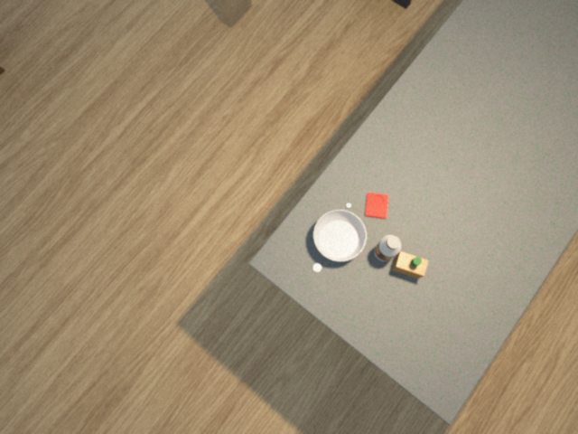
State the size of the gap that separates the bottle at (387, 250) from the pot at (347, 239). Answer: 32 mm
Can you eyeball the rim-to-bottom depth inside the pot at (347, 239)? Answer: 52 mm
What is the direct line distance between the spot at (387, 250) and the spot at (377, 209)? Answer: 162 mm
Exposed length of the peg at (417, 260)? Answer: 35 mm
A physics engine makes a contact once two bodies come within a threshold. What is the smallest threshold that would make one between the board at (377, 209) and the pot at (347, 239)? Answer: 38 mm
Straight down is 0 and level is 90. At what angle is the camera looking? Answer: 15°
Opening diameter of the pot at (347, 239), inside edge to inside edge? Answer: 133 mm
